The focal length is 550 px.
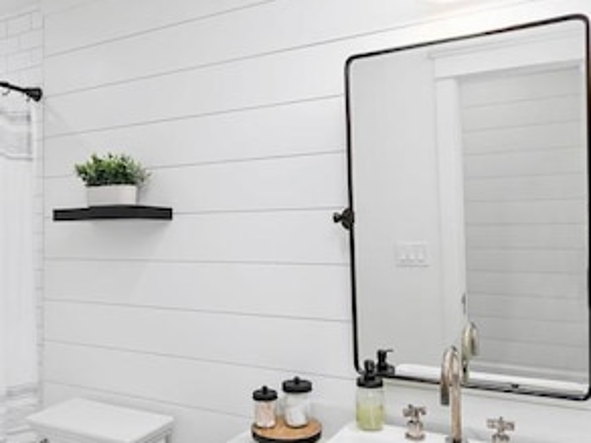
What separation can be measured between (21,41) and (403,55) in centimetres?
168

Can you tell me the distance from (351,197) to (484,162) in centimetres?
36

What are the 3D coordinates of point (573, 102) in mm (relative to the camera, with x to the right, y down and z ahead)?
(651, -278, 1370)

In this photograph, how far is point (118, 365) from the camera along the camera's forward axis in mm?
1997

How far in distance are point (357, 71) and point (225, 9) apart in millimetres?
532

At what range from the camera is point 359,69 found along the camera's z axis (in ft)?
5.27

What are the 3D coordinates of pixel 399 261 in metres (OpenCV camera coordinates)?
(0.28, 0.12, 1.55)

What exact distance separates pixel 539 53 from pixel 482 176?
317 millimetres

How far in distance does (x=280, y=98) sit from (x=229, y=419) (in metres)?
1.04

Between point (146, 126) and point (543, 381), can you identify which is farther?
point (146, 126)

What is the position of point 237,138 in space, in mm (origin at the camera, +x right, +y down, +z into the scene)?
(-193, -265, 1795)

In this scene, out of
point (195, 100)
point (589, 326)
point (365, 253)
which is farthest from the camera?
point (195, 100)

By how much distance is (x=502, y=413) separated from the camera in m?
1.43

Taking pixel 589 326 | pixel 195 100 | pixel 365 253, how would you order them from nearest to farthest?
pixel 589 326
pixel 365 253
pixel 195 100

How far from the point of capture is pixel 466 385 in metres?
1.44

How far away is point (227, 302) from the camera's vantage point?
1.79m

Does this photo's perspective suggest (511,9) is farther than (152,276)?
No

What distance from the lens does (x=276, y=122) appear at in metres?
1.74

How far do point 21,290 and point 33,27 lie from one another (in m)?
1.10

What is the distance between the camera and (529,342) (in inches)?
55.3

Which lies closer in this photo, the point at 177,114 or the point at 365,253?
the point at 365,253

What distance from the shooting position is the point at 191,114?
1880 mm

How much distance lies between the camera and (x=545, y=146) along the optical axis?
54.9 inches
